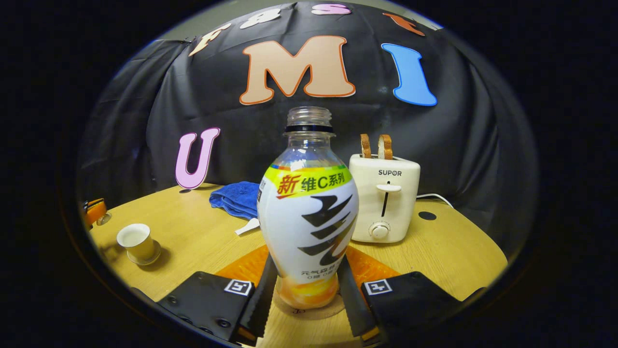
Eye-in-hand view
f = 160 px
1. Judging by depth only, is the point at (364, 168) nearer to the viewer than the point at (394, 74)? Reply YES or NO.
YES.
2. From the camera, how far is the cream toaster near (384, 203) in mm?
245
3. The point at (320, 182) — depth in mm?
75
4. I wonder if the point at (214, 160) is further away from the camera than the point at (232, 199). Reply YES or NO.
YES.
